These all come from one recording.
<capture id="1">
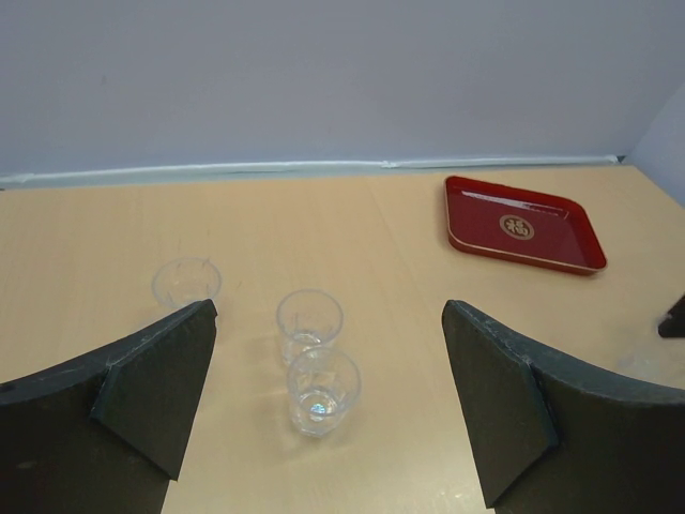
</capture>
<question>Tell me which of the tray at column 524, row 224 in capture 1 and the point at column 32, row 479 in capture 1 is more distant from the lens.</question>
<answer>I'd go with the tray at column 524, row 224 in capture 1.</answer>
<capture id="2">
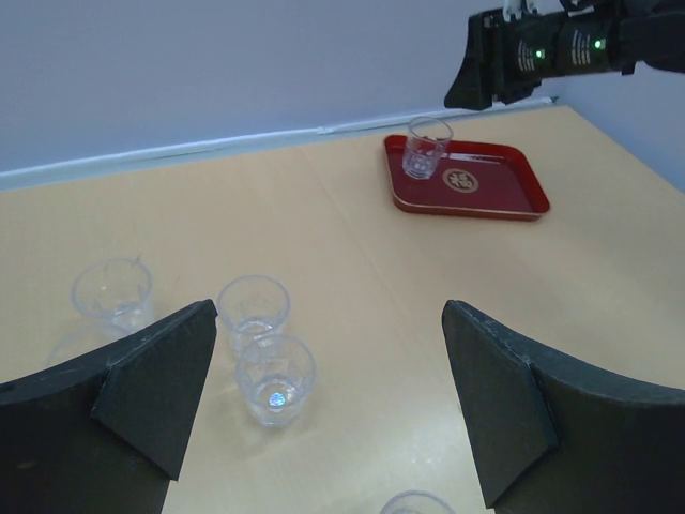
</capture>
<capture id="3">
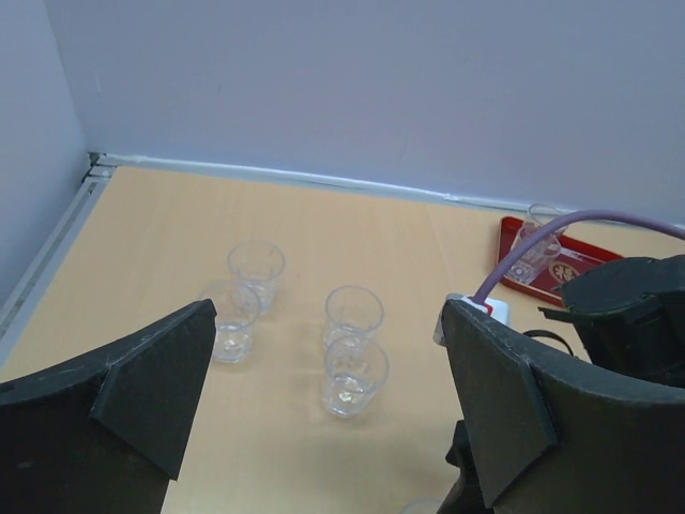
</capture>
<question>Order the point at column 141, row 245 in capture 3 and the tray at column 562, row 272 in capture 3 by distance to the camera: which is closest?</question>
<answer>The closer one is the point at column 141, row 245 in capture 3.</answer>
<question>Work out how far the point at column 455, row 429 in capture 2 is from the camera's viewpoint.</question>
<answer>About 39.4 centimeters from the camera.</answer>
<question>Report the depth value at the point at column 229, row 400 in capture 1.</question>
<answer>It's about 39.7 centimeters away.</answer>
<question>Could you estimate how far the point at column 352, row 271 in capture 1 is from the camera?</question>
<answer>Estimated at 53.4 centimeters.</answer>
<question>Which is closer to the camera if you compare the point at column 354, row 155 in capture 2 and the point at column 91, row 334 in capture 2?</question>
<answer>The point at column 91, row 334 in capture 2 is the nearer one.</answer>
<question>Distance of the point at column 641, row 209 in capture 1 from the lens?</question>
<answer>Approximately 74.4 centimeters.</answer>
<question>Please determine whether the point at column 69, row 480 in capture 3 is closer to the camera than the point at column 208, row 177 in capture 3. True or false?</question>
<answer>True</answer>
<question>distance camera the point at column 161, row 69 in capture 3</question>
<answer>Roughly 58.6 centimeters from the viewpoint.</answer>
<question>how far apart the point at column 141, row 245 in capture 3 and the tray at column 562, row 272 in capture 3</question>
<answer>Approximately 62.4 centimeters.</answer>
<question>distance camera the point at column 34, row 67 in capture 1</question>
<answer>Close to 48.1 centimeters.</answer>
